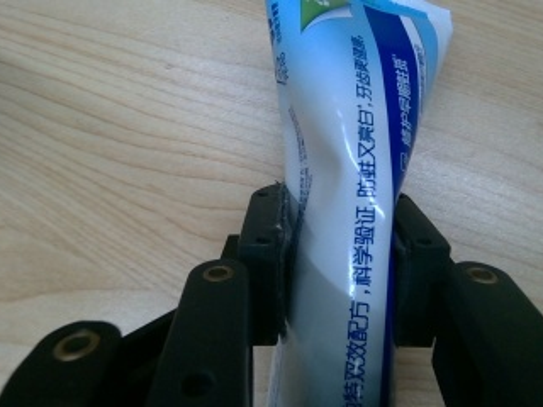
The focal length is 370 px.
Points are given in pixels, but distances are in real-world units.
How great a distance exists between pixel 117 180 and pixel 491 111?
0.125 metres

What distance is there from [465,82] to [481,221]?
0.152 ft

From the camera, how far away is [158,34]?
132 mm

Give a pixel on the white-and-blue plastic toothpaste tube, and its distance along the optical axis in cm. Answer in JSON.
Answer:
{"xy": [345, 170], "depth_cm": 7.1}

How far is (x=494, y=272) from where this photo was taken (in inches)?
2.75

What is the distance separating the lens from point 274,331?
0.081 metres

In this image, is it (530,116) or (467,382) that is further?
(530,116)

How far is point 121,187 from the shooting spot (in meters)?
0.125

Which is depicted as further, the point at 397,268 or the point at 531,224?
the point at 531,224

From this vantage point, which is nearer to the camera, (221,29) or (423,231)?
(423,231)

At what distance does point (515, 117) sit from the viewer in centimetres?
11.3

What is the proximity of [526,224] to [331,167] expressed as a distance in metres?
0.077

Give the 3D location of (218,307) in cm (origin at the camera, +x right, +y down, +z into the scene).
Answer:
(-0.9, 1.8, 6.3)

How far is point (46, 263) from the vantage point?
0.408 feet

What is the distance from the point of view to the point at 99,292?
121 millimetres

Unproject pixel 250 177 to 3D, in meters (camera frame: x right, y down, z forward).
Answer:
(-0.007, -0.009, 0.121)

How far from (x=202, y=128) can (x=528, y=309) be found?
0.338 ft

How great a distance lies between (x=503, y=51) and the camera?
11.7 cm
